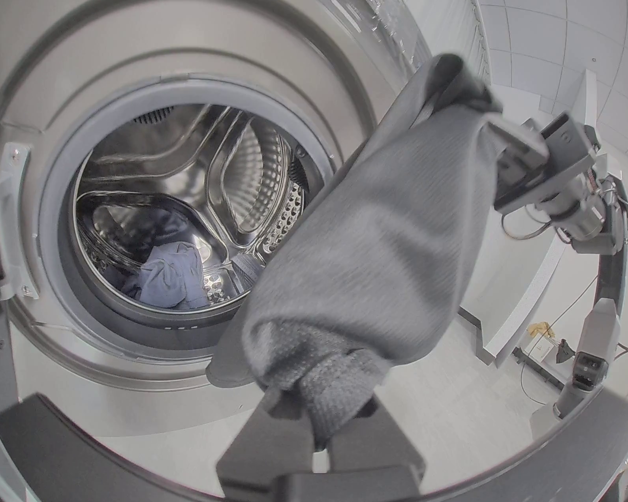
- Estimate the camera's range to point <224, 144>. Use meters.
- 0.371 meters.
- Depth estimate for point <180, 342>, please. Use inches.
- 9.5 inches.
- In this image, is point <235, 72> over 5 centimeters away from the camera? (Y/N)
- Y.
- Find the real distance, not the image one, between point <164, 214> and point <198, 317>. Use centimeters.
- 29.4 centimeters.
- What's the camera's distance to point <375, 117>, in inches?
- 8.0 inches.
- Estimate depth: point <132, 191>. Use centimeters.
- 31.9 centimeters.
